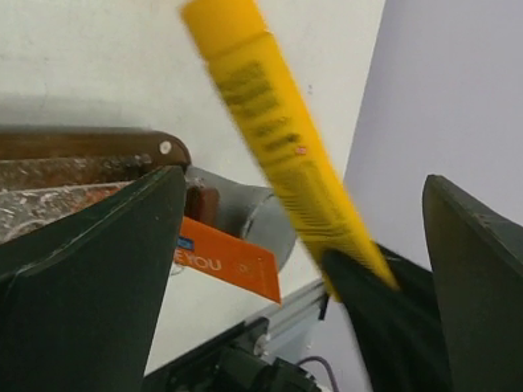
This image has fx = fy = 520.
How far should the hand move laterally to line up with the yellow toothpaste seen at <249, 70>?
Left by 2.1 centimeters.
How far should I advance the hand so its fingertips are level with the yellow toothpaste seen at <249, 70>?
~5.2 centimeters.
